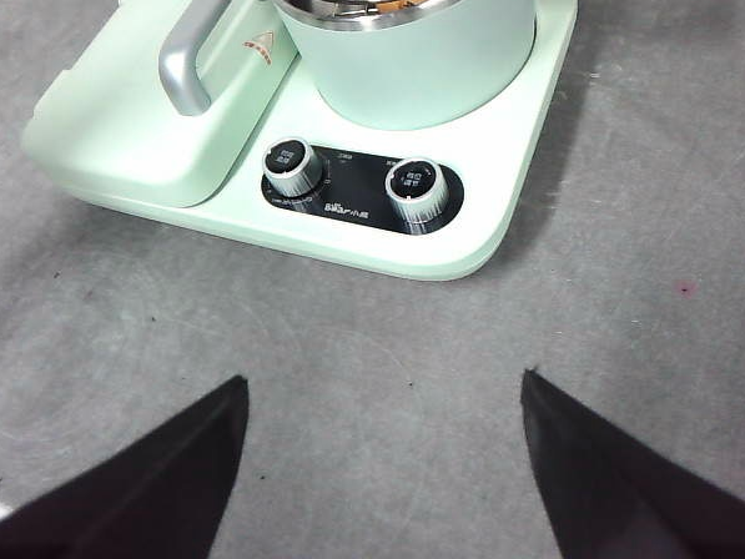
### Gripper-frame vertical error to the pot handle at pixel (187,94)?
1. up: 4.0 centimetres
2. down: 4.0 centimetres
1

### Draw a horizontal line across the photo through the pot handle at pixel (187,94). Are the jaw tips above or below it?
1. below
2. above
1

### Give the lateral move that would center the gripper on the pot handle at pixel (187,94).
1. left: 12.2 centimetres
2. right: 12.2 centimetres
1

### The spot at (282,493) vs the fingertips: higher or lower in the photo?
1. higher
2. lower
2

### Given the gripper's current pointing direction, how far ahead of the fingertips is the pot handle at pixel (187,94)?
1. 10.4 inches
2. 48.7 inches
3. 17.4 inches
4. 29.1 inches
1

